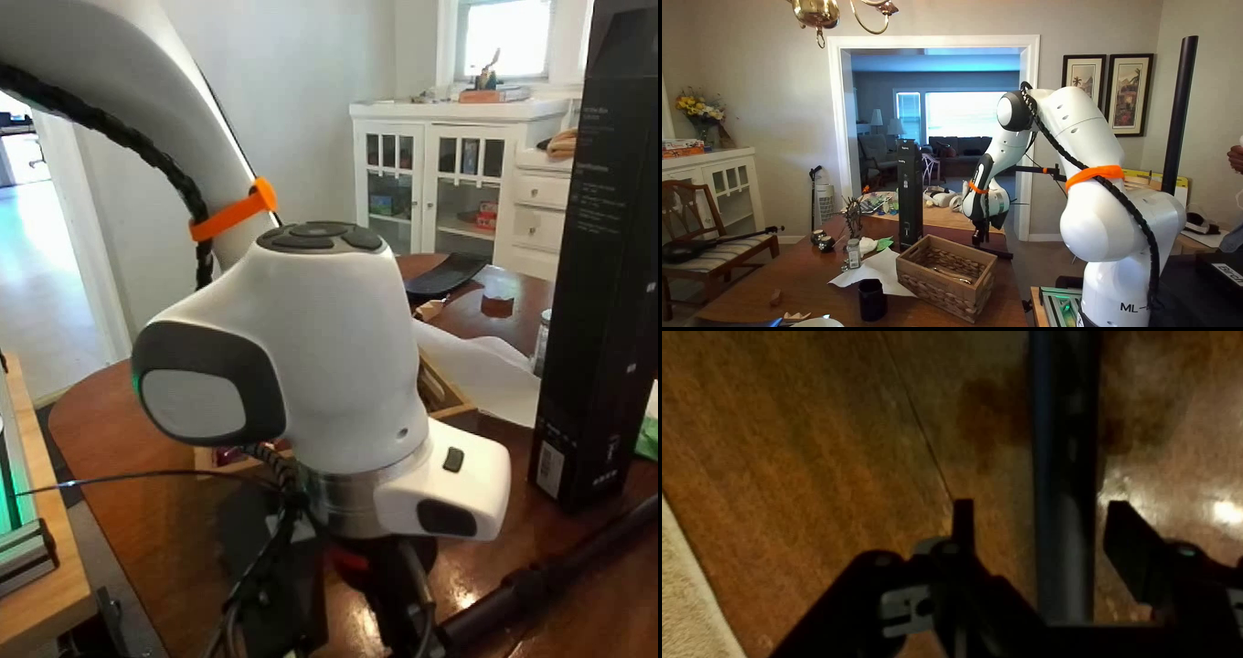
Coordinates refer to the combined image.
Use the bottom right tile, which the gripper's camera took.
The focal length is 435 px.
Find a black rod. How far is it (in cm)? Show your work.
Location: (1066, 441)
Endpoints: (1033, 443), (1098, 443)
Span in the image = 1098 − 1033 = 65 px
Physical span ≈ 2.3 cm
Distance = focal length × physical span / span in the image = 435 × 2.3 / 65 = 15.4 cm
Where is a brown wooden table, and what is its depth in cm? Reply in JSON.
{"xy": [813, 441], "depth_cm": 19.9}
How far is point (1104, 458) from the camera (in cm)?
18.1
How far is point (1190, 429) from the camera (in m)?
0.17
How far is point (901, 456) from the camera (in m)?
0.20
